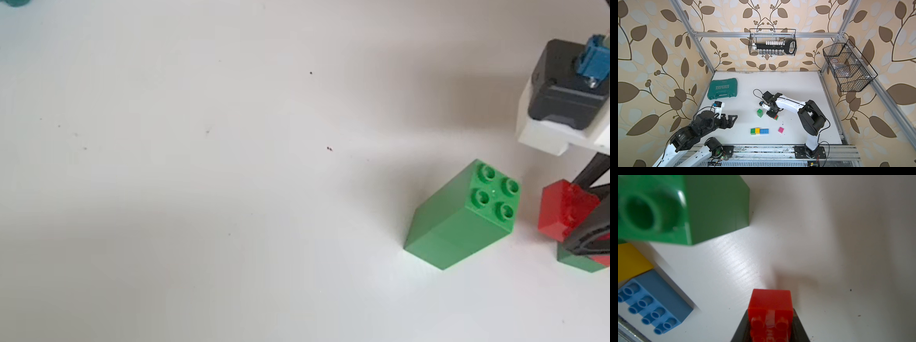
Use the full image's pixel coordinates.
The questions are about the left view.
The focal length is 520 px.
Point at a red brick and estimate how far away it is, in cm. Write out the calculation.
Position in the image: (566, 208)
Edges: (539, 231), (579, 187)
Size in the image = sqrt((579 - 539)^2 + (231 - 187)^2) = 59 px
Actual size: about 4.0 cm
Depth = focal length * actual size / size in the image = 520 * 4.0 / 59 = 35.3 cm
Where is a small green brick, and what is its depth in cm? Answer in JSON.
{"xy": [581, 260], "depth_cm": 37.5}
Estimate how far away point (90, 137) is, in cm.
30.2
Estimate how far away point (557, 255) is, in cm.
38.0
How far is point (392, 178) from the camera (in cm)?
35.9
